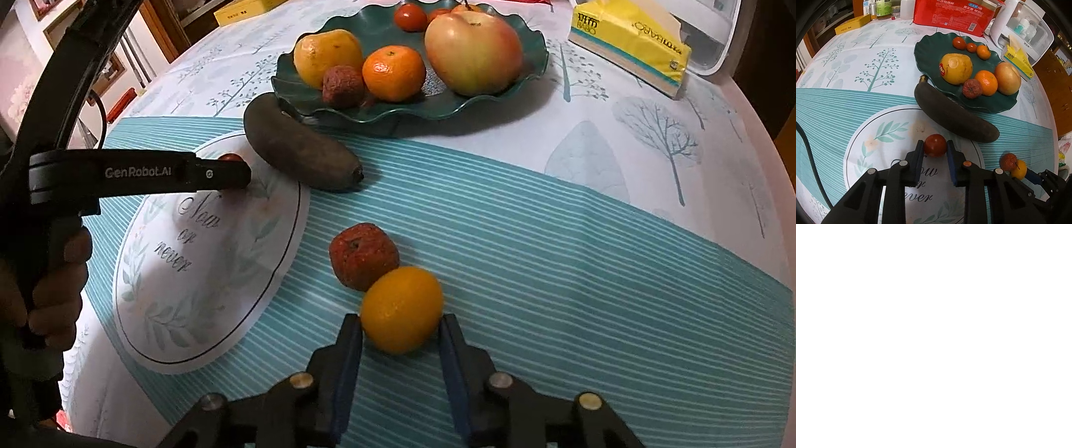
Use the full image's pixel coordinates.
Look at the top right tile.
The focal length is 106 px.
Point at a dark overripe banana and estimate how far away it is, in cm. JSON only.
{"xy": [954, 117], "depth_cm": 12.4}
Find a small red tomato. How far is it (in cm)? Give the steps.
Location: (935, 145)
Endpoints: (935, 133), (935, 157)
Span in pixels = 157 - 133 = 24 px
Actual span ≈ 2.6 cm
Depth = focal length * actual span / span in pixels = 106 * 2.6 / 24 = 11.5 cm
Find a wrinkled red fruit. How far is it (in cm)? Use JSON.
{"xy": [972, 88], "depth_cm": 14.3}
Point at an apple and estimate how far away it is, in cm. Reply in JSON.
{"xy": [1007, 78], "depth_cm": 14.5}
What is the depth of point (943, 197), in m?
0.109
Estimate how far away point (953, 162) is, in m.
0.084
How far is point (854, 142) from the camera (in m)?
0.115
